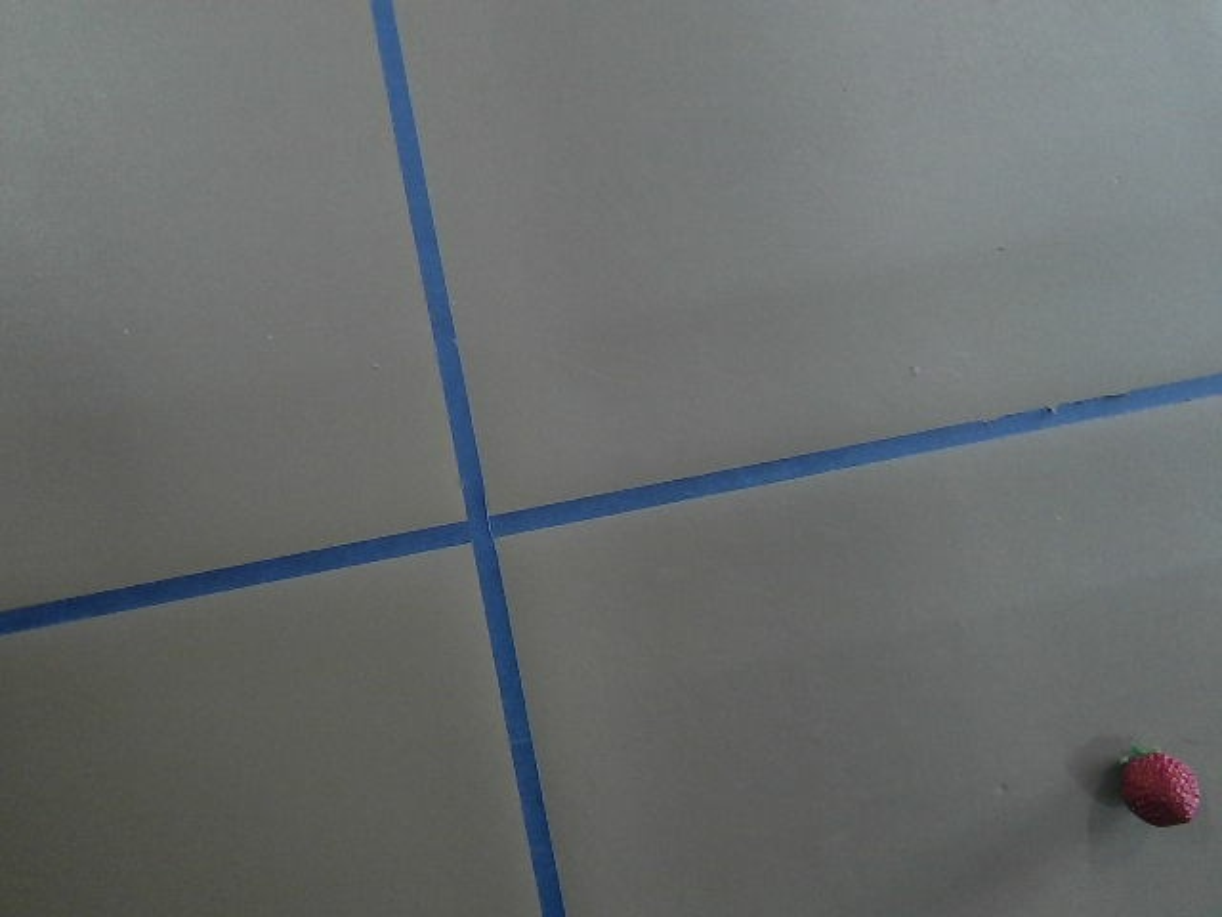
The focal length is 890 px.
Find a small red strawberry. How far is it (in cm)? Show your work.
Pixel: (1159, 788)
Edges: (1158, 826), (1163, 754)
Apparent size = sqrt((1163 - 1158)^2 + (826 - 754)^2) = 72 px
Physical size ≈ 3.0 cm
Depth = focal length * physical size / apparent size = 890 * 3.0 / 72 = 37.1 cm
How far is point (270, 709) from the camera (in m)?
0.38
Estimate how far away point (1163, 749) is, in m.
0.40
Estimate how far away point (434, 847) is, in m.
0.38
